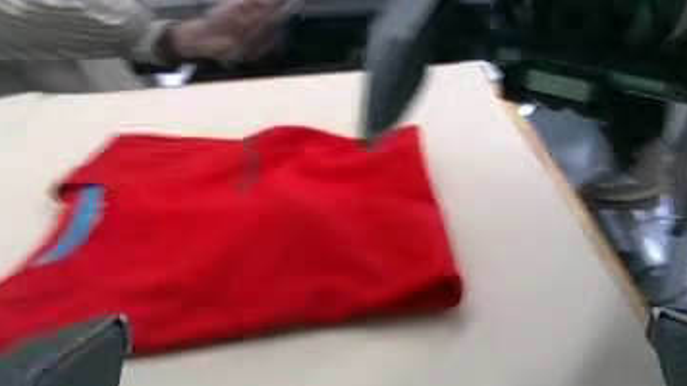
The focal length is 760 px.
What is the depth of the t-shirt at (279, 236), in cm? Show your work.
Physical size ≈ 21.9 cm
Endpoints: (38, 249), (445, 228)
Size in pixels = √((445 − 38)² + (249 − 228)²) = 408 px
Depth = focal length × physical size ÷ size in pixels = 760 × 21.9 ÷ 408 = 40.8 cm
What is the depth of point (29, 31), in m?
0.89
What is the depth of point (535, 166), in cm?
47.7
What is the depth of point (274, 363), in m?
0.32
